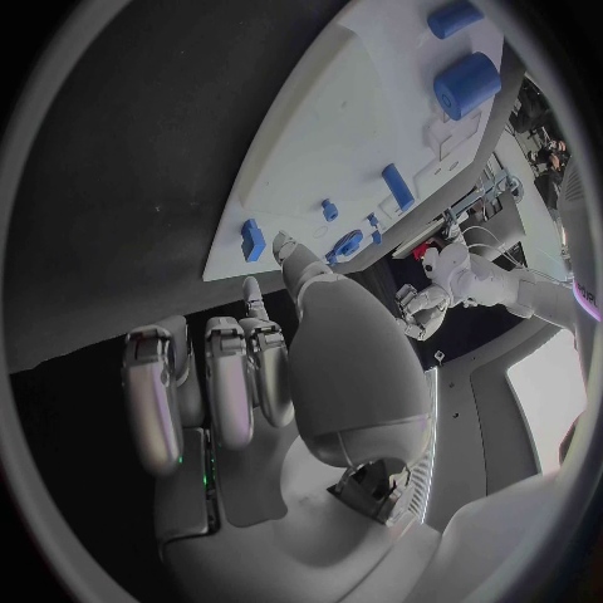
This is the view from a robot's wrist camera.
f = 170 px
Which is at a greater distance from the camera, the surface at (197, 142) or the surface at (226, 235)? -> The surface at (226, 235)
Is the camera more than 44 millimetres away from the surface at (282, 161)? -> Yes
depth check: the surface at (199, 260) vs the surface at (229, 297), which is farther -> The surface at (229, 297)
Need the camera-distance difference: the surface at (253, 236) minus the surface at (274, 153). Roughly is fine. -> 52 millimetres
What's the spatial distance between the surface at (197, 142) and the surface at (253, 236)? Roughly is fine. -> 72 millimetres
